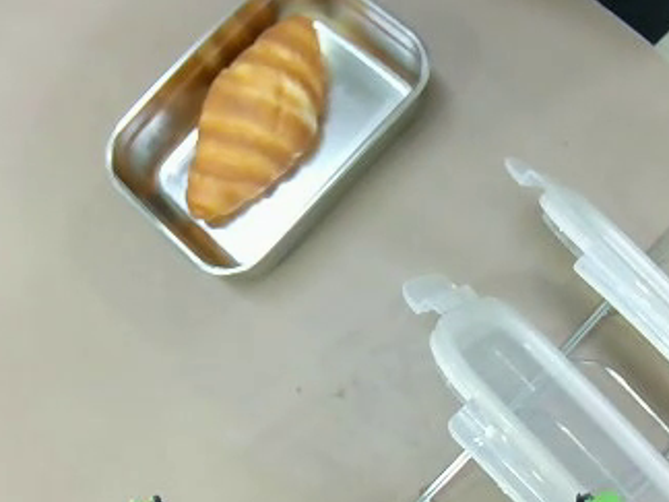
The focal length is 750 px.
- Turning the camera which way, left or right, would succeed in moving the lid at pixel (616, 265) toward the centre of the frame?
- Right.
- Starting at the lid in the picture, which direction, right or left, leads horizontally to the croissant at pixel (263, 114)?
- Left.
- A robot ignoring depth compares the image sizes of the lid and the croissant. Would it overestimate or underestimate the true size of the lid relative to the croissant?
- Overestimate.
